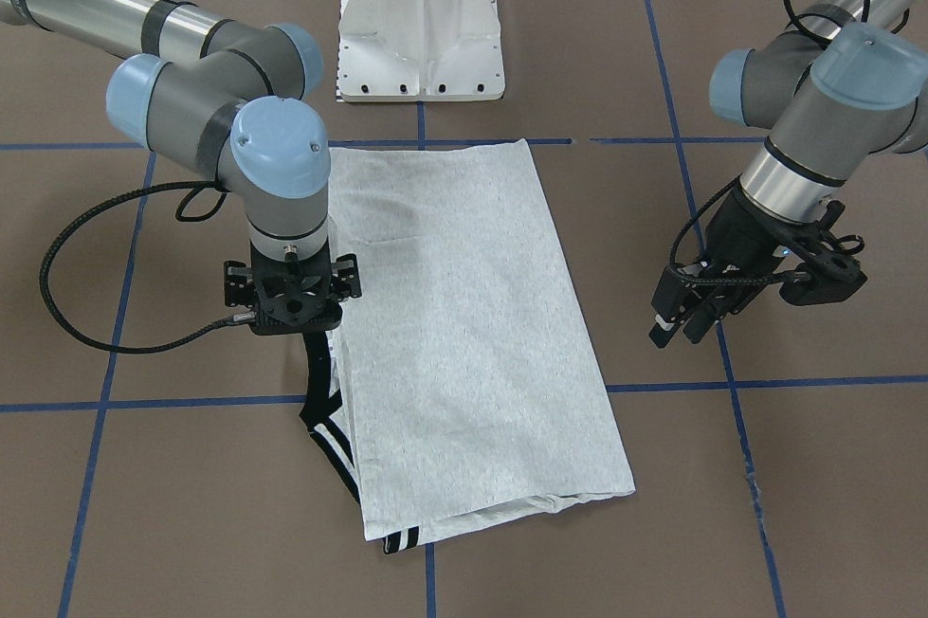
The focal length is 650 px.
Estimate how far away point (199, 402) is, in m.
0.816
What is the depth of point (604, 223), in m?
0.960
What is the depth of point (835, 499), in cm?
80.3
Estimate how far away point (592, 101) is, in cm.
105.2
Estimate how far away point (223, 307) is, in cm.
87.6
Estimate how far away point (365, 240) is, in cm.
92.0
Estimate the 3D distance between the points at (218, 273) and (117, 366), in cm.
17.2
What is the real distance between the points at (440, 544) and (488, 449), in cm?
12.1
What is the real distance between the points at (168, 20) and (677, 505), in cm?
77.0
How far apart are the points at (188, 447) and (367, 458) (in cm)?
21.9
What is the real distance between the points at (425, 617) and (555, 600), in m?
0.149
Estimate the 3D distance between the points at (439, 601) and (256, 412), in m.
0.315
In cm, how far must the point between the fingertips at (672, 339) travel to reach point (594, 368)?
16.0
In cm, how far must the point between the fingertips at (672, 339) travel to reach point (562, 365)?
18.0
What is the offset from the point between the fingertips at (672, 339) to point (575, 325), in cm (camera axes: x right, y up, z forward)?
-7.8, 1.1, 16.3
